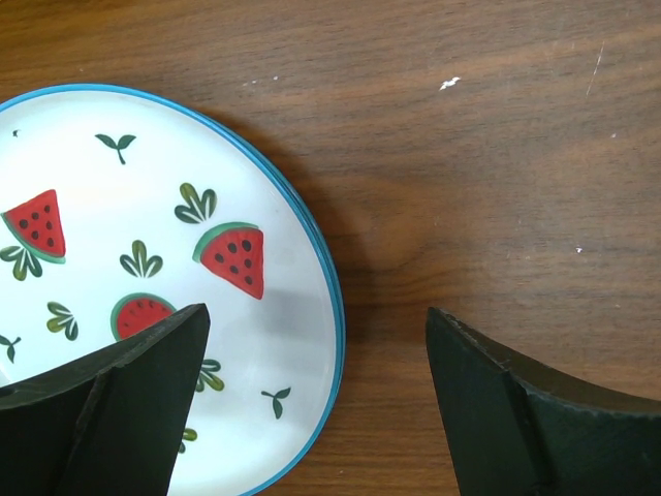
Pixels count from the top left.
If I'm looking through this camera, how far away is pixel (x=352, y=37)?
16.5 cm
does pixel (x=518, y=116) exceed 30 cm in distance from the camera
nope
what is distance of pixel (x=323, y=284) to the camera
16.7 cm
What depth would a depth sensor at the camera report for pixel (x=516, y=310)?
18.0 cm
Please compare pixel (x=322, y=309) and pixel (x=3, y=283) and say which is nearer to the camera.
pixel (x=322, y=309)
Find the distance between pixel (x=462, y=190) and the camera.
17.2 cm
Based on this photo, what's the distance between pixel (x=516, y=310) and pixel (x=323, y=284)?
8.8 cm
